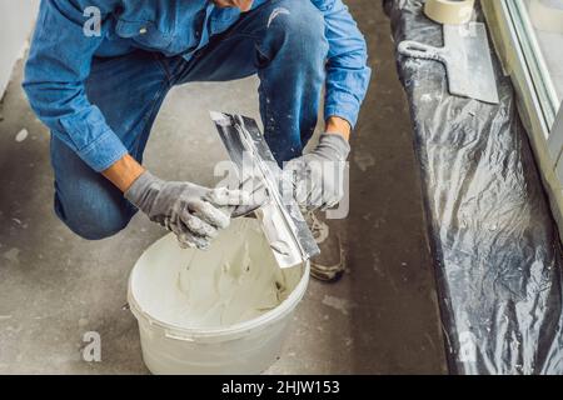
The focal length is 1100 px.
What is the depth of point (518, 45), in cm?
224.6
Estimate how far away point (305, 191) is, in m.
1.950
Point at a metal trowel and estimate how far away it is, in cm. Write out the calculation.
Pixel: (269, 179)
Edges: (228, 114), (302, 263)
Apparent size = √((302 − 228)² + (263 − 114)²) = 166 px
Real size ≈ 28.7 cm
Distance from the camera = focal length × real size ÷ apparent size = 1100 × 28.7 ÷ 166 = 190.2 cm
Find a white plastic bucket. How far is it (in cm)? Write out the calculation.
Pixel: (208, 330)
Edges: (136, 318), (305, 289)
Apparent size = √((305 − 136)² + (318 − 289)²) = 171 px
Real size ≈ 30.3 cm
Distance from the camera = focal length × real size ÷ apparent size = 1100 × 30.3 ÷ 171 = 194.9 cm
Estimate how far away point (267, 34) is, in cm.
198.8
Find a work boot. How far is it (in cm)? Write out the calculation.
Pixel: (327, 246)
Edges: (319, 211), (332, 281)
Apparent size = √((332 − 319)² + (281 − 211)²) = 71 px
Real size ≈ 14.3 cm
Distance from the camera = focal length × real size ÷ apparent size = 1100 × 14.3 ÷ 71 = 221.5 cm
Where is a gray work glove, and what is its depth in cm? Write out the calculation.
Pixel: (185, 208)
Edges: (125, 193), (229, 218)
Apparent size = √((229 − 125)² + (218 − 193)²) = 107 px
Real size ≈ 18.0 cm
Distance from the camera = focal length × real size ÷ apparent size = 1100 × 18.0 ÷ 107 = 185.0 cm
